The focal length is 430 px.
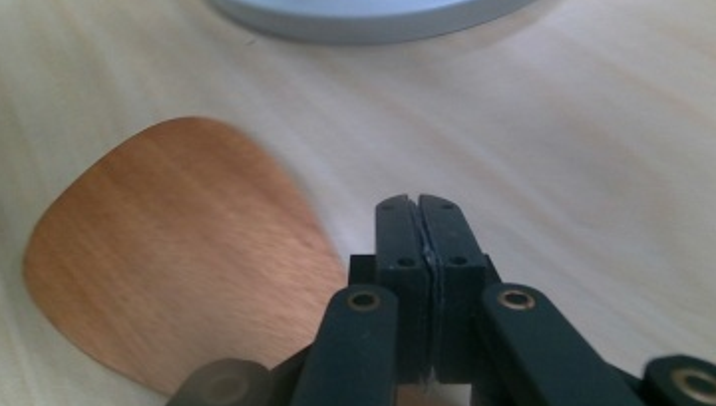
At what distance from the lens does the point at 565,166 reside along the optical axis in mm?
128

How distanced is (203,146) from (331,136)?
0.04 metres

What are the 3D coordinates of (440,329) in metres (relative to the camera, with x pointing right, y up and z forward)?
(0.014, -0.022, 0.073)

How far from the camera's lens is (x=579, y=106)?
5.47 inches

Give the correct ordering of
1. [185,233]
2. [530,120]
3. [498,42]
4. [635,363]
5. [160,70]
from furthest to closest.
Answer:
[160,70]
[498,42]
[530,120]
[185,233]
[635,363]

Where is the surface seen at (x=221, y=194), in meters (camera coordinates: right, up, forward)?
(-0.039, 0.003, 0.125)

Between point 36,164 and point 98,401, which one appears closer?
point 98,401

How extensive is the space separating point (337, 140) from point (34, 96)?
0.444 ft

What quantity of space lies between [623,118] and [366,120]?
8.3cm

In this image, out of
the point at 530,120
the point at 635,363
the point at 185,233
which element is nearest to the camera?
the point at 635,363

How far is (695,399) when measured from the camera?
0.05 meters

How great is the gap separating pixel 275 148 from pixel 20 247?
0.09 metres

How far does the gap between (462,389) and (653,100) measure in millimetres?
114

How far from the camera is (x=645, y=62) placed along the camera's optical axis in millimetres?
145

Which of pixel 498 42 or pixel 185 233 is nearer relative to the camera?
pixel 185 233

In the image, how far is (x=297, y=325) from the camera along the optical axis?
0.10 metres

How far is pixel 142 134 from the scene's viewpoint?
0.506 feet

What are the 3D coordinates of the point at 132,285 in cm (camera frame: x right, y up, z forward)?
(-5.7, -2.1, 11.0)

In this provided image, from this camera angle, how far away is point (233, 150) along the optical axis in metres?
0.14

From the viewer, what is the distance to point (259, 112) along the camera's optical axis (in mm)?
160

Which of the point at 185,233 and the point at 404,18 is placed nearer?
the point at 185,233

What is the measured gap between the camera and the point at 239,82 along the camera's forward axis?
170 millimetres

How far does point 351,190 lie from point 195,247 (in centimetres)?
4.8
